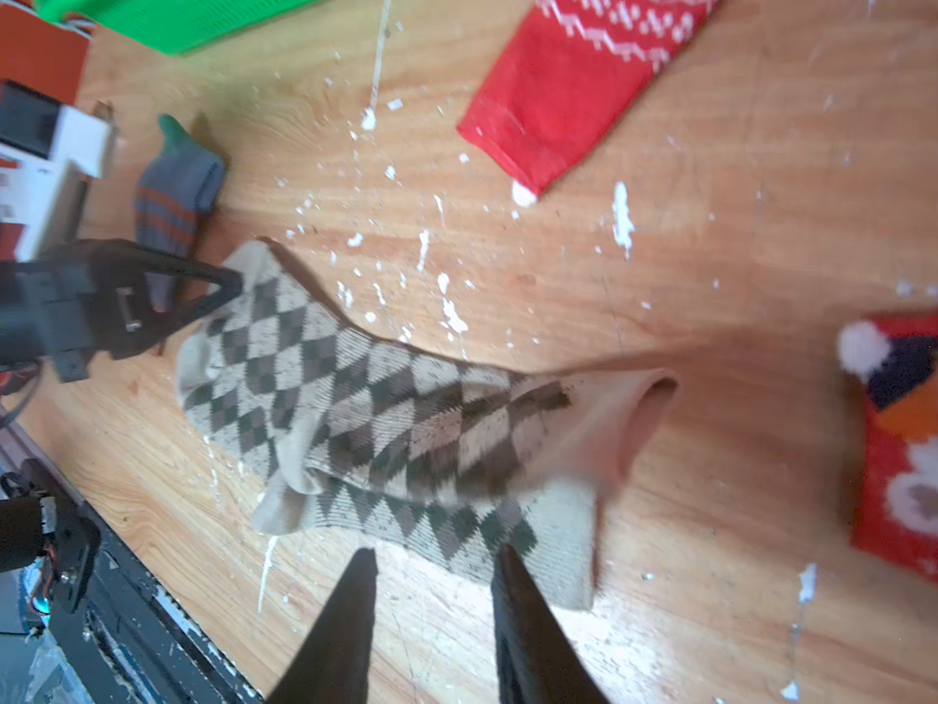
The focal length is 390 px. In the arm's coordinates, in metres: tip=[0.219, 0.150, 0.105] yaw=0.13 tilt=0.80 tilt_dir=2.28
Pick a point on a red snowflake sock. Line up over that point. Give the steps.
Red snowflake sock: at (586, 52)
Going straight down, the gripper lands at: (537, 506)
Offset right in the picture ≈ 0.031 m
Offset up in the picture ≈ 0.193 m
Picture right, in the arm's axes = (cos(yaw), sin(yaw)) = (cos(0.13), sin(0.13)) = (0.992, 0.130)
Picture up, in the arm's axes = (-sin(yaw), cos(yaw)) = (-0.130, 0.992)
Move = offset right × picture right + offset up × picture up = 0.031 × (0.992, 0.130) + 0.193 × (-0.130, 0.992) = (0.006, 0.195) m
Goal = tip + move = (0.219, 0.150) + (0.006, 0.195) = (0.225, 0.345) m
Length of the move = √(0.006² + 0.195²) = 0.195 m
Lined up already (within 0.02 m)? 0.195 ≥ 0.02, so no
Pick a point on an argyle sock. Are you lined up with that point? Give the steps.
Argyle sock: at (454, 458)
Going straight down, the gripper lands at: (537, 506)
Offset right in the picture ≈ -0.039 m
Offset up in the picture ≈ 0.016 m
Picture right, in the arm's axes = (cos(yaw), sin(yaw)) = (cos(0.13), sin(0.13)) = (0.992, 0.130)
Picture up, in the arm's axes = (-sin(yaw), cos(yaw)) = (-0.130, 0.992)
Move = offset right × picture right + offset up × picture up = -0.039 × (0.992, 0.130) + 0.016 × (-0.130, 0.992) = (-0.041, 0.011) m
Goal = tip + move = (0.219, 0.150) + (-0.041, 0.011) = (0.178, 0.161) m
Length of the move = √((-0.041)² + 0.011²) = 0.042 m
Lined up (within 0.02 m)? 0.042 ≥ 0.02, so no
